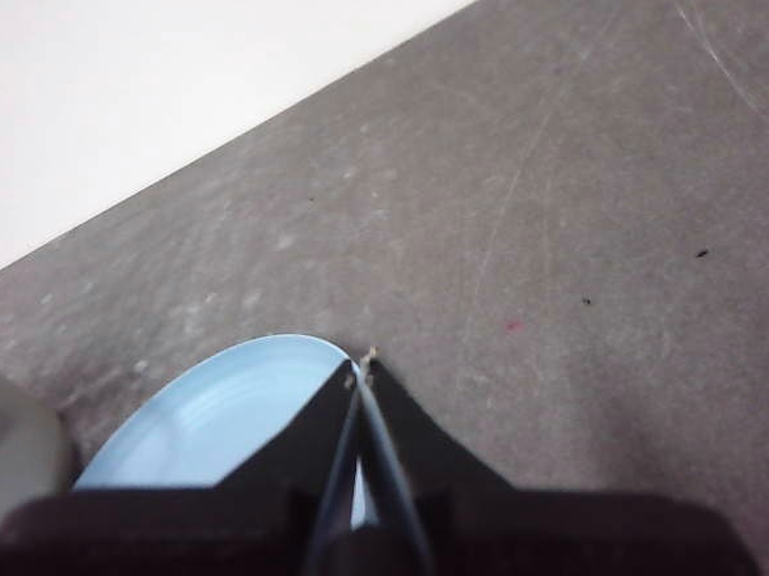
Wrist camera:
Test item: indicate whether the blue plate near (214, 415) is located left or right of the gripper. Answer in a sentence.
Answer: Compared with the jaws, the blue plate near (214, 415) is off to the left.
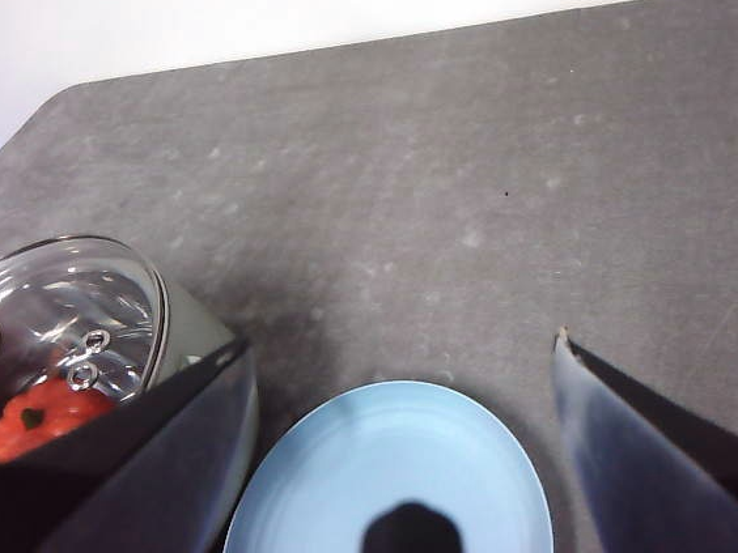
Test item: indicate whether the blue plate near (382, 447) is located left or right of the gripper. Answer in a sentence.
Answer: Compared with the jaws, the blue plate near (382, 447) is off to the left.
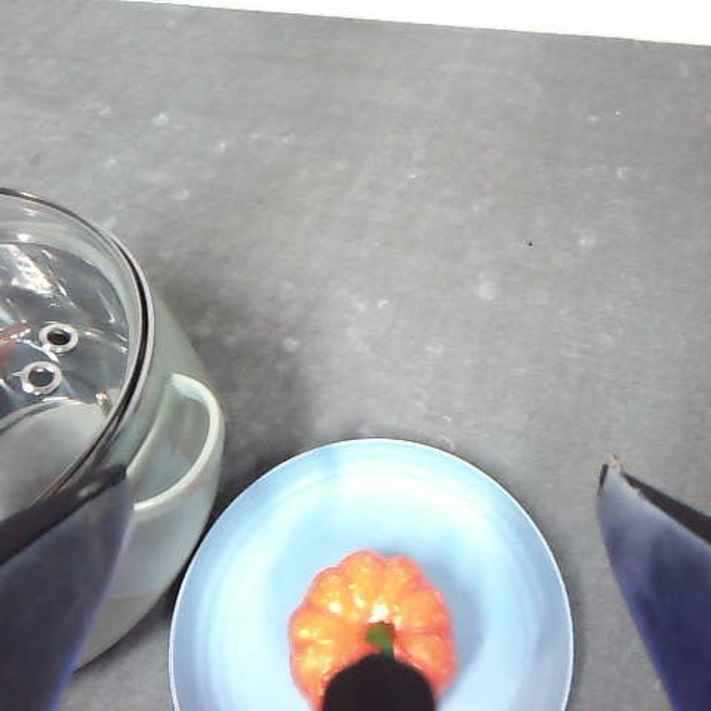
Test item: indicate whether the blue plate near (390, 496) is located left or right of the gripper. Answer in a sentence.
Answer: Compared with the jaws, the blue plate near (390, 496) is off to the right.
